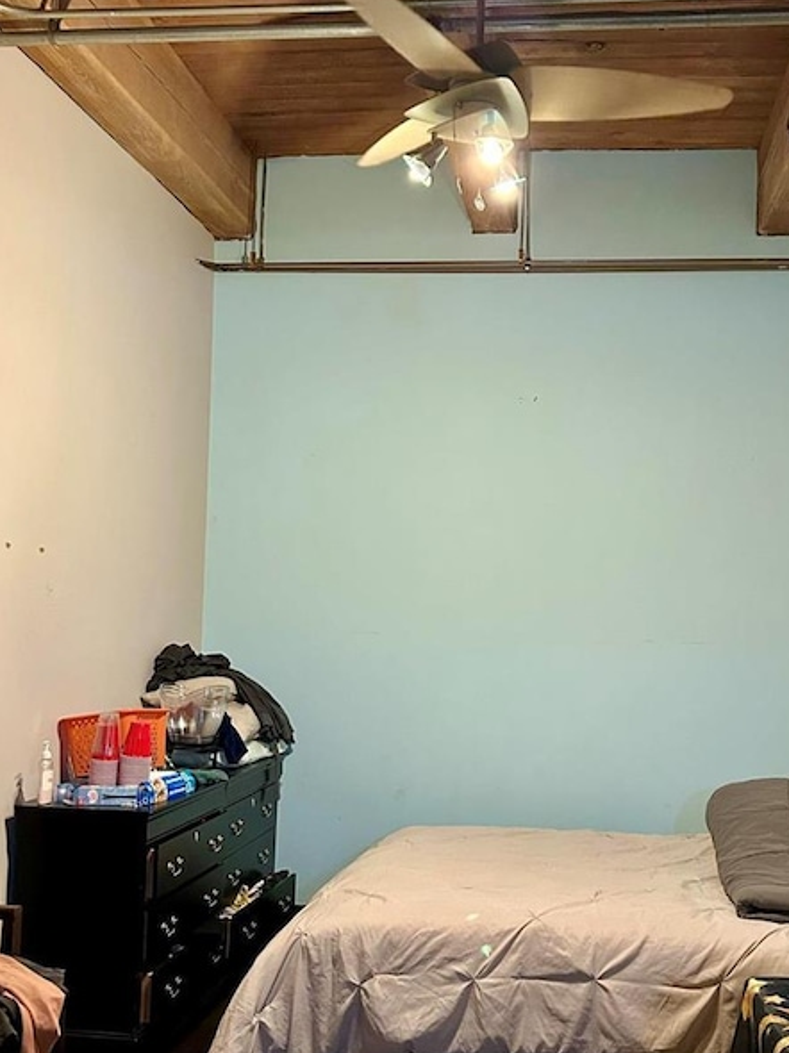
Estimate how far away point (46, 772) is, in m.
3.410
